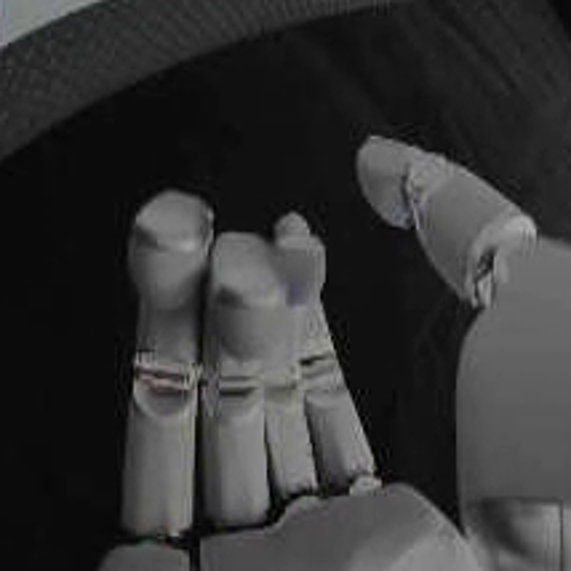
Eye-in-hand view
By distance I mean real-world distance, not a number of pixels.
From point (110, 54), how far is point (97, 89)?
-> 2.3 cm.
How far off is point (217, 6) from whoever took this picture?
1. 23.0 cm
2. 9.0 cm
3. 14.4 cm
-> 1
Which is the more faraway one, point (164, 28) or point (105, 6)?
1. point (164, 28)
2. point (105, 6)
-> 1
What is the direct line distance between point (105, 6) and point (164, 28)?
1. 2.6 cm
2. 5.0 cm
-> 2
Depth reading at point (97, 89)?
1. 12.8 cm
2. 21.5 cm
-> 2
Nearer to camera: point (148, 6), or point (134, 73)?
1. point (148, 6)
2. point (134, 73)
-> 1
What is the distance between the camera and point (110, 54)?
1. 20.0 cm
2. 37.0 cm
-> 1
